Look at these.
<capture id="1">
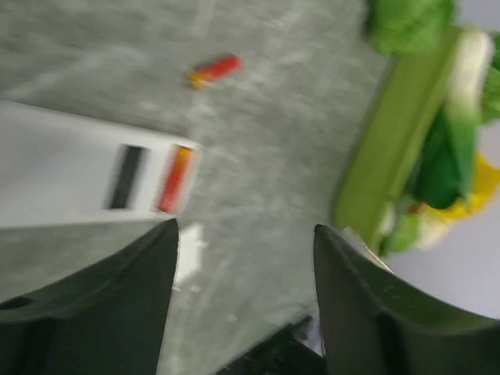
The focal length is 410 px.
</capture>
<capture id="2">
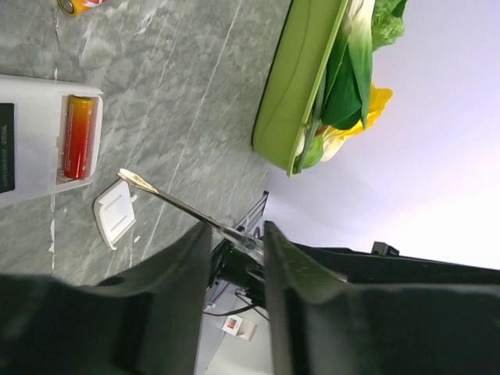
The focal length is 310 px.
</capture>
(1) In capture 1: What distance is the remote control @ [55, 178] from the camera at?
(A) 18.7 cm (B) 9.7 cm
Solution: (A) 18.7 cm
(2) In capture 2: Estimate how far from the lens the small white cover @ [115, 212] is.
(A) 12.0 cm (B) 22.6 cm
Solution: (B) 22.6 cm
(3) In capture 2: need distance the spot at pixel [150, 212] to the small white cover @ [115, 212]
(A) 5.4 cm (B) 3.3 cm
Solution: (A) 5.4 cm
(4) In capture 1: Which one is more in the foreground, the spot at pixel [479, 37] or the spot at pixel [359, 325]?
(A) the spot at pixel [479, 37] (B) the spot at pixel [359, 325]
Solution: (B) the spot at pixel [359, 325]
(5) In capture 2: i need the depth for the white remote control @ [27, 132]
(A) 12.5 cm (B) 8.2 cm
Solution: (A) 12.5 cm
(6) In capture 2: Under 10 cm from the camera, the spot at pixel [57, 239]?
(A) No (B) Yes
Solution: (A) No
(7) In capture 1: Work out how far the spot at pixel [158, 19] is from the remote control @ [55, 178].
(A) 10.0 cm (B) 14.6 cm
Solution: (A) 10.0 cm
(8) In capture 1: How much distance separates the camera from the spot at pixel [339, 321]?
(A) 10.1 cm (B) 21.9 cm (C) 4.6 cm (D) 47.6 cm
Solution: (A) 10.1 cm
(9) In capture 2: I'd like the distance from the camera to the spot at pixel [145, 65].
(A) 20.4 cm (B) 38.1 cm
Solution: (A) 20.4 cm
